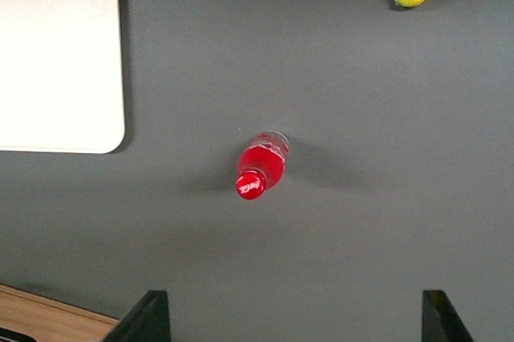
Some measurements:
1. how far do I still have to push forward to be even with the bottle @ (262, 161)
Still 30.4 cm.
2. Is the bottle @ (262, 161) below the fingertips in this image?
No.
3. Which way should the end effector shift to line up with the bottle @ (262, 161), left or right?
Left, judging by the image.
